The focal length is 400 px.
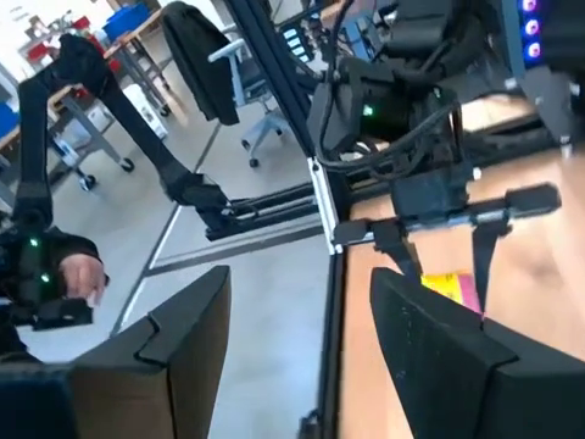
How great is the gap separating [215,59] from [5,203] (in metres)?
1.917

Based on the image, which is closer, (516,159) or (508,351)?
(508,351)

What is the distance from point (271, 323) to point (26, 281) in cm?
139.9

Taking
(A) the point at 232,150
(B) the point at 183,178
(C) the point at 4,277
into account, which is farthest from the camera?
(A) the point at 232,150

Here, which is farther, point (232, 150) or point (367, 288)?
point (232, 150)

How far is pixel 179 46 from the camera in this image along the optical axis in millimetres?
2332

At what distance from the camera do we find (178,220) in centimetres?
282.2

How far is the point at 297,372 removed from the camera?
1480 mm

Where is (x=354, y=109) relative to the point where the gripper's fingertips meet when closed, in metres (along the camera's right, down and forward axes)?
(0.044, -0.104, 0.202)

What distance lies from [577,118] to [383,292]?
0.586 m

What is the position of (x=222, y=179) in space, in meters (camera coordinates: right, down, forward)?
(-0.535, -0.300, 2.976)

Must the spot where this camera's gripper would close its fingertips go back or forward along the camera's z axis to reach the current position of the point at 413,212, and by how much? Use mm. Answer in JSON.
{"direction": "forward", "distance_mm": 236}

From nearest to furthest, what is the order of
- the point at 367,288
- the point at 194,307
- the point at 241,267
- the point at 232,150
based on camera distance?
the point at 194,307, the point at 367,288, the point at 241,267, the point at 232,150

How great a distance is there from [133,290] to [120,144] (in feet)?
8.532

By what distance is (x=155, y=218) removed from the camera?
3022 mm

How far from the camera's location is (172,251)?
8.355 ft

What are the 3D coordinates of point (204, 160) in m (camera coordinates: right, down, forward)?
(-0.777, -0.517, 3.421)

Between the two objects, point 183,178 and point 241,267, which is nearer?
point 183,178

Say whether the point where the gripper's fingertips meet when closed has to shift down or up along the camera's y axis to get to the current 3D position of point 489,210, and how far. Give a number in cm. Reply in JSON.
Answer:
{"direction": "up", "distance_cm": 2.5}

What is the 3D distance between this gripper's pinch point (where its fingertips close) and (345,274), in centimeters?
46.5

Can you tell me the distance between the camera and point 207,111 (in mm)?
2404

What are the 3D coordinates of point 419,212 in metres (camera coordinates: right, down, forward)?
(0.107, -0.006, 0.344)

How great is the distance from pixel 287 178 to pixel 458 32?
88.18 inches

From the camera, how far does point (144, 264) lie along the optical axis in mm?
2592

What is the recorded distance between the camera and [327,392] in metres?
0.445

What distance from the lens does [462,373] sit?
6.8 cm

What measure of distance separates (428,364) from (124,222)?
348.6 cm
